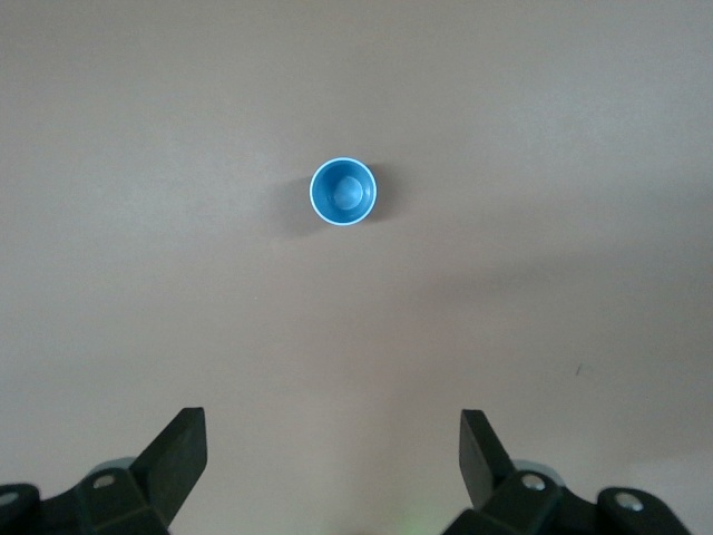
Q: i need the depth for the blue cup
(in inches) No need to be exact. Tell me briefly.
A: Its depth is about 23 inches.
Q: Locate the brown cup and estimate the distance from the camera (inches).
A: I'd need a view that shows the brown cup, and this one doesn't.
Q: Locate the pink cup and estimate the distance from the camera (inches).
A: This image doesn't seem to have a pink cup in it.
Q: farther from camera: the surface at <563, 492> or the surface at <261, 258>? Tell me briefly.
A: the surface at <261, 258>
